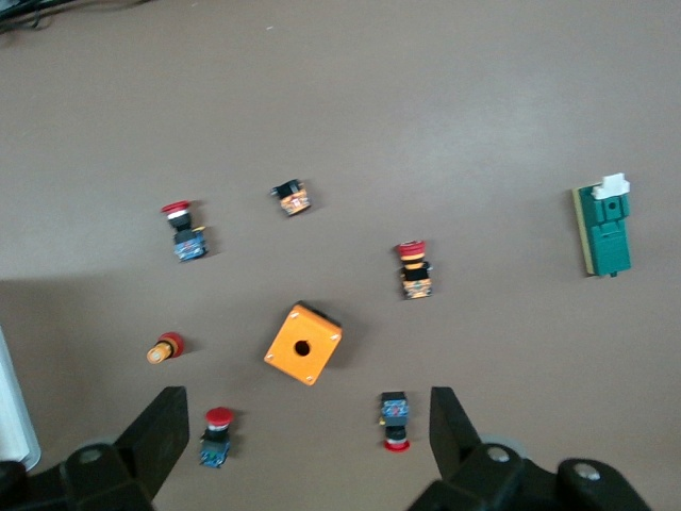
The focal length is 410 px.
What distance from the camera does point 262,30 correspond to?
54.5cm

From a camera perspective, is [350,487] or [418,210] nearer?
[418,210]

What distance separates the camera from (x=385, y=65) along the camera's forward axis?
545 mm

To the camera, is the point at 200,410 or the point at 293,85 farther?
the point at 200,410

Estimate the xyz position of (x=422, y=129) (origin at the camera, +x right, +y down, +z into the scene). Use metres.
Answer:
(0.107, -0.176, 0.554)

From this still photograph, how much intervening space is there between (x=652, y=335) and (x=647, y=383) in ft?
0.231

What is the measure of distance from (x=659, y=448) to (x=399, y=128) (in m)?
0.593

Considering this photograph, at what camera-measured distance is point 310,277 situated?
1.911 feet

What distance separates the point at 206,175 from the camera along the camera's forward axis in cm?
57.1

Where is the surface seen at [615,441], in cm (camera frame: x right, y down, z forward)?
(39.7, 26.4, 59.6)

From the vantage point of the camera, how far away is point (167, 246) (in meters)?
0.585

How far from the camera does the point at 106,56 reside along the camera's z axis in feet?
1.826

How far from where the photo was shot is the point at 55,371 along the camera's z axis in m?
0.613

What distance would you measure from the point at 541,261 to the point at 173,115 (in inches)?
21.44

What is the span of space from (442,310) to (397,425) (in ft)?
0.567

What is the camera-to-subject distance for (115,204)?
0.580 metres

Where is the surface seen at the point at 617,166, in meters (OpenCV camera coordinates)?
(0.369, -0.126, 0.551)

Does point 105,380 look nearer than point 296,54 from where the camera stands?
No

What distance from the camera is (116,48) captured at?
1.820 ft

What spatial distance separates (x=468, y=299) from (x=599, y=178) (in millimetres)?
240

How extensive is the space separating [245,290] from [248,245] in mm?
64
